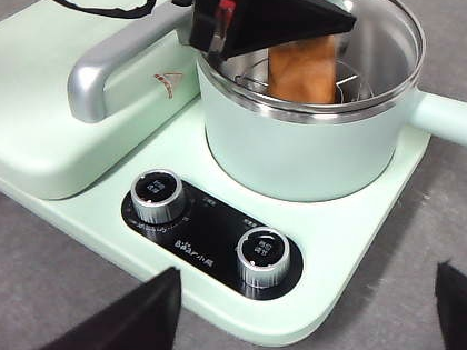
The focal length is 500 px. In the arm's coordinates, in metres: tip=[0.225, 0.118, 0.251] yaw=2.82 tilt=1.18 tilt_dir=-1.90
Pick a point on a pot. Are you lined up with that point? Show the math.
Pot: at (291, 151)
Where the gripper would land if lowered straight down: below the picture
Offset right in the picture ≈ -0.008 m
Offset up in the picture ≈ 0.165 m
Picture right, in the arm's axes = (cos(yaw), sin(yaw)) = (cos(2.82), sin(2.82)) = (-0.949, 0.316)
Picture up, in the arm's axes = (-sin(yaw), cos(yaw)) = (-0.316, -0.949)
Move = offset right × picture right + offset up × picture up = -0.008 × (-0.949, 0.316) + 0.165 × (-0.316, -0.949) = (-0.045, -0.159) m
Goal = tip + move = (0.225, 0.118) + (-0.045, -0.159) = (0.180, -0.041) m
Distance to move = √((-0.045)² + (-0.159)²) = 0.165 m
Lined up (within 0.02 m)? 0.165 ≥ 0.02, so no
